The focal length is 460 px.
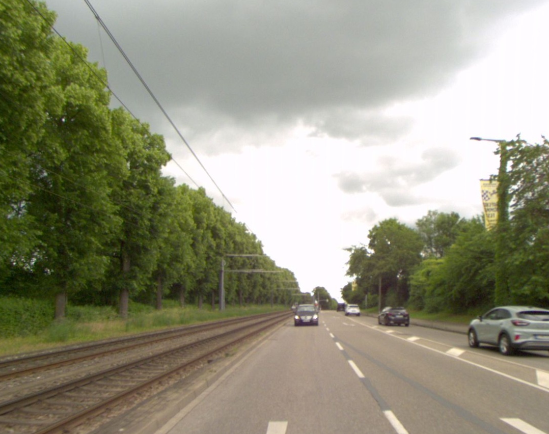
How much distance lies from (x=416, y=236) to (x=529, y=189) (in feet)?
152

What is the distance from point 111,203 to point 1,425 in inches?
953

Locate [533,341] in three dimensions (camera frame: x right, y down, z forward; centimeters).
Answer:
(694, 326, 1157)

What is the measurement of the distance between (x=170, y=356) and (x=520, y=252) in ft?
59.2

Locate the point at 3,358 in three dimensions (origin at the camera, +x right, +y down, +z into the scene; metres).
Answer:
(-8.27, 4.37, 14.18)

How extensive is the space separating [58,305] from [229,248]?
1289 inches

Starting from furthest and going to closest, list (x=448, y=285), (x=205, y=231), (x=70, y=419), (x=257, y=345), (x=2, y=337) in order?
(x=205, y=231), (x=448, y=285), (x=2, y=337), (x=257, y=345), (x=70, y=419)

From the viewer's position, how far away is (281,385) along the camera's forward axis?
9.12 m

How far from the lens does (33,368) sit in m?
13.1

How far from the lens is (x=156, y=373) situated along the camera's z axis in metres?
12.1

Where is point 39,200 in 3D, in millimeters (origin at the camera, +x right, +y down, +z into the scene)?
(-11053, -584, 23291)

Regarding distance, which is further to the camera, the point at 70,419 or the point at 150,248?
the point at 150,248

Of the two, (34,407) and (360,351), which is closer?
(34,407)

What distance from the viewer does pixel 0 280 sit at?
23.0m

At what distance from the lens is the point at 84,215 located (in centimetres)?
2363

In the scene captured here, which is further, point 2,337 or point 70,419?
point 2,337

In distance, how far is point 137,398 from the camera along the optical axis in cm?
850

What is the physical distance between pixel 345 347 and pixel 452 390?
9011 mm

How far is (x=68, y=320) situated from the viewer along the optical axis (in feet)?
69.3

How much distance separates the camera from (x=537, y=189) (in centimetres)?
2186

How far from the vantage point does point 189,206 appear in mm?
41247

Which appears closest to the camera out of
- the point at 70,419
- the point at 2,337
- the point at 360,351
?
the point at 70,419

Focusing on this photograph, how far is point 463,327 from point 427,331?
283cm
